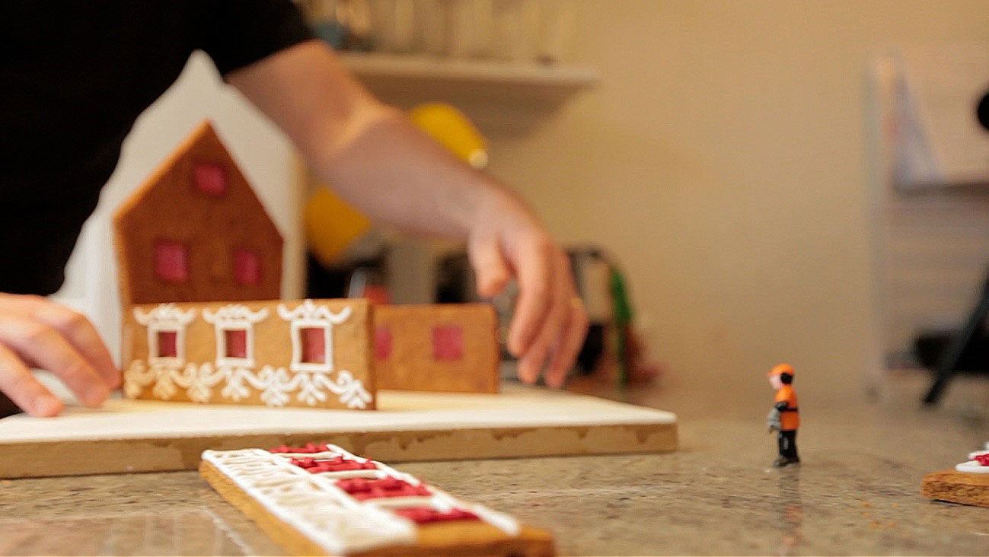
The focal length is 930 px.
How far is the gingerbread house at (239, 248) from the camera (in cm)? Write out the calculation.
Edge pixels: (122, 313), (496, 313)
Real size ≈ 38.2 cm
Apparent size = 496 - 122 = 374 px
Depth = focal length * real size / apparent size = 930 * 38.2 / 374 = 95.0 cm
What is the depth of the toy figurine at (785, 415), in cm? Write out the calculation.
Edge pixels: (783, 363), (783, 467)
Real size ≈ 6.6 cm
Apparent size = 467 - 363 = 104 px
Depth = focal length * real size / apparent size = 930 * 6.6 / 104 = 59.0 cm
